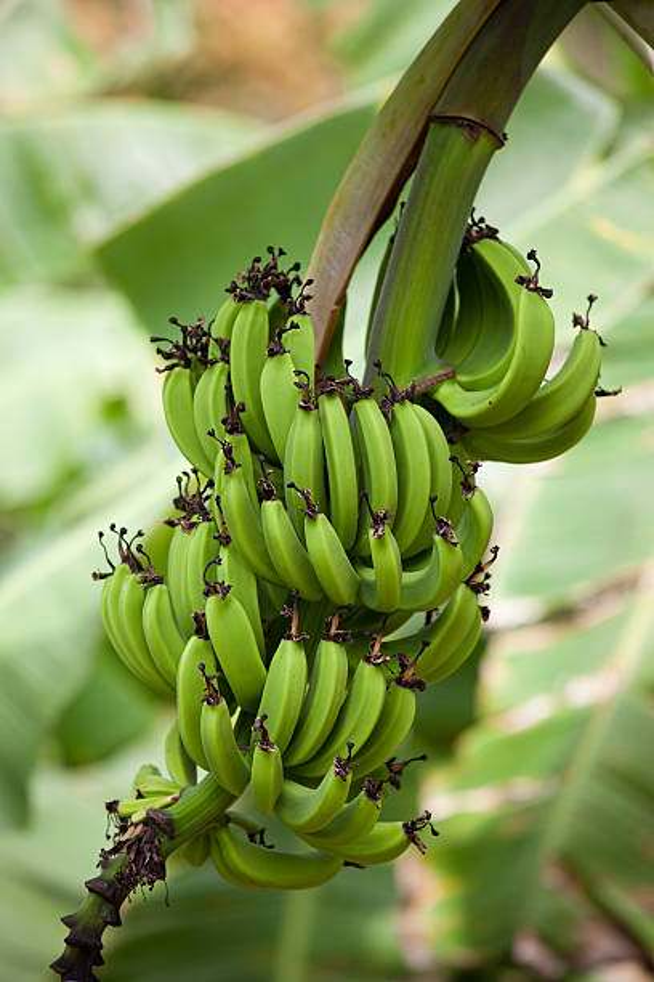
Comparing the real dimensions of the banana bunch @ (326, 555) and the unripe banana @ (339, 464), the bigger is the banana bunch.
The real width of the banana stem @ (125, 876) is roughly 0.05m.
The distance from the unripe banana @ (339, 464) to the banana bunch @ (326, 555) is 0.09m.
